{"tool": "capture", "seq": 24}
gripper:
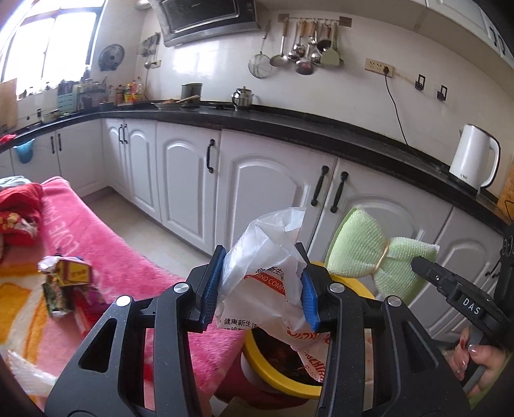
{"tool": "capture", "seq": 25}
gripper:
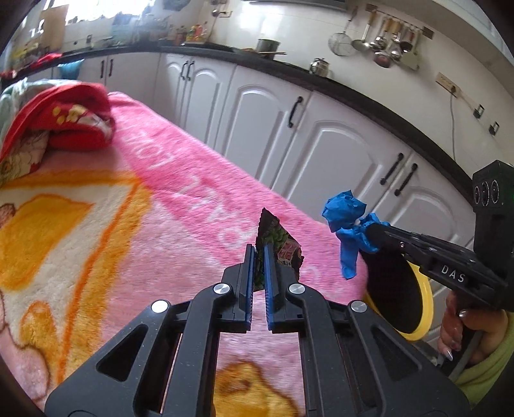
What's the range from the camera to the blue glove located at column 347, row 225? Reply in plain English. It's 169 mm away.
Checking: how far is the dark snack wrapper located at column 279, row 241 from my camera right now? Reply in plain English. Estimated at 129 mm.
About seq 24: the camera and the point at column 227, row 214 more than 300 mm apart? yep
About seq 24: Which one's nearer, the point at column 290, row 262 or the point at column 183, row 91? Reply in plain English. The point at column 290, row 262, I think.
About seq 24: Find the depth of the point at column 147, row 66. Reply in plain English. That's 1382 mm.
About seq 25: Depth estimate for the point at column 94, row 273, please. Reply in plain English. Close to 121 mm.
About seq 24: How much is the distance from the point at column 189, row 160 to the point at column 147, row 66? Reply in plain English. ~1571 mm
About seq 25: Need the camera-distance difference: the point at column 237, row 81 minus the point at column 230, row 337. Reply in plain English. The point at column 237, row 81 is 644 mm farther back.
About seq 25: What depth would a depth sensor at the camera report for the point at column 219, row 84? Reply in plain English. 840 mm or so.
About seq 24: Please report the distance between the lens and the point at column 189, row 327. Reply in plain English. About 63 mm from the camera.
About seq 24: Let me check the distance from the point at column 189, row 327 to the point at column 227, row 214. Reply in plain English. Roughly 723 mm.
